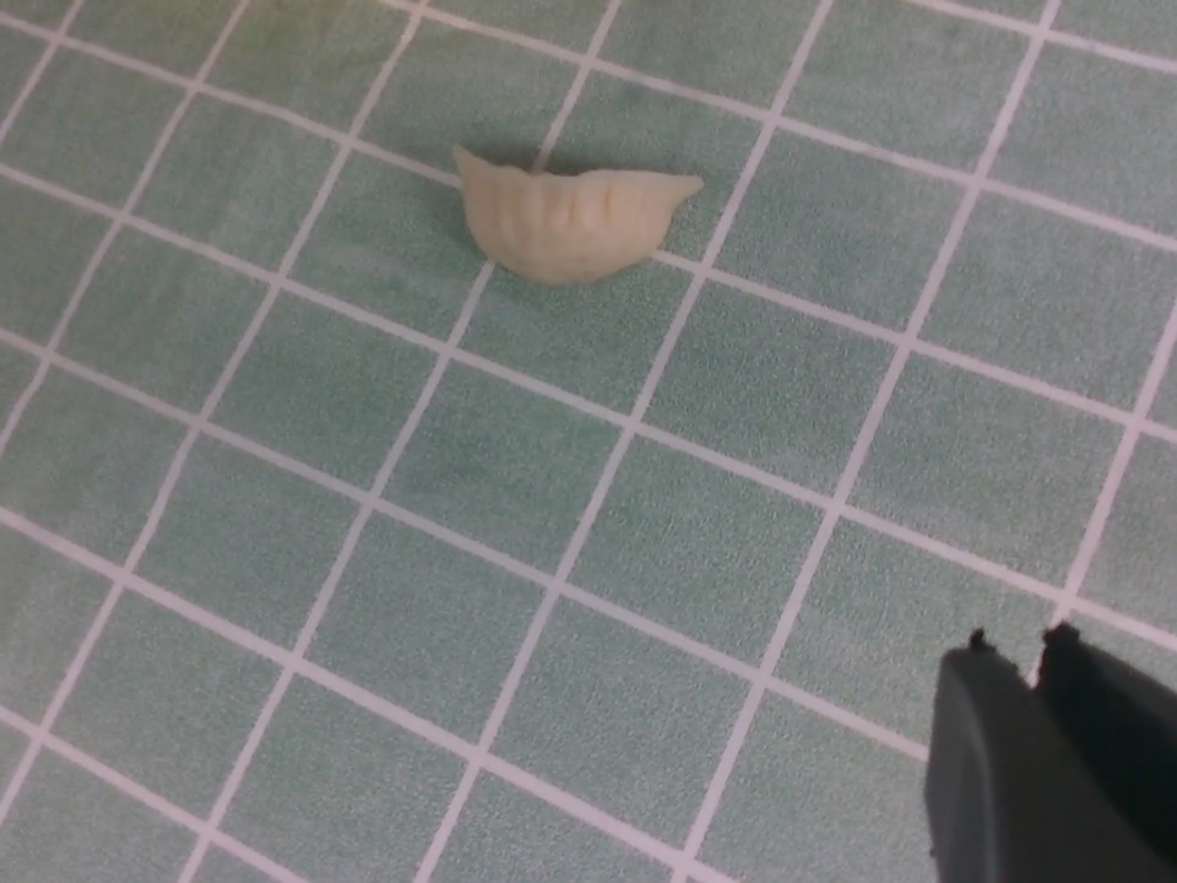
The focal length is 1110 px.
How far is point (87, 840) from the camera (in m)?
0.248
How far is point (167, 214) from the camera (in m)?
0.282
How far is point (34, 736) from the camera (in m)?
0.257
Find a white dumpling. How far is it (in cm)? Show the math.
Position in the image: (565, 228)
Edges: (464, 210), (665, 236)
Span in pixels = √((665 - 464)² + (236 - 210)²) = 203 px
Real span ≈ 4.5 cm
Depth = focal length × real span / span in pixels = 1110 × 4.5 / 203 = 24.6 cm
